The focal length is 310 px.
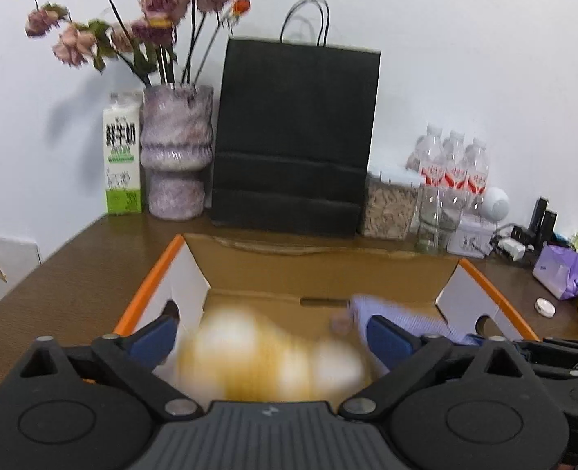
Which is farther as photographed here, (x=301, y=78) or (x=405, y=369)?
(x=301, y=78)

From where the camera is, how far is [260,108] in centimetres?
46.7

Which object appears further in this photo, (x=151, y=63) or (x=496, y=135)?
(x=496, y=135)

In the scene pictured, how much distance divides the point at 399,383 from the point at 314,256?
258mm

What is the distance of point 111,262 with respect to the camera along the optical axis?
37.5cm

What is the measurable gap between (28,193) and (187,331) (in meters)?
0.751

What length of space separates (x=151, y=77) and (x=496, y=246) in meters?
0.783

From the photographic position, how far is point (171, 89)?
0.430 metres

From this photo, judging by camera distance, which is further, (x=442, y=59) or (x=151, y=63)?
(x=442, y=59)

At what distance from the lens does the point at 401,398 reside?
64mm

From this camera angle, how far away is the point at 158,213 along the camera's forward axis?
530 millimetres

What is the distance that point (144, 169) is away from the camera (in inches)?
20.93

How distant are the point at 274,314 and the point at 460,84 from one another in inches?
24.18

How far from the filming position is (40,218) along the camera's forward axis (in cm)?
64.2

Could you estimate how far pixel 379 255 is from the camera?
12.92 inches

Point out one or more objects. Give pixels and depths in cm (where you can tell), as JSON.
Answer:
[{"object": "yellow-and-white plush toy", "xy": [266, 362]}, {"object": "open cardboard box", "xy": [315, 272], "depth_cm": 33.4}]

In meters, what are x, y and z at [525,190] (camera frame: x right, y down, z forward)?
(0.634, -0.121, 0.628)

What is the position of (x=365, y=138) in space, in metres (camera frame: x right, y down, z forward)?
(0.127, -0.160, 0.478)
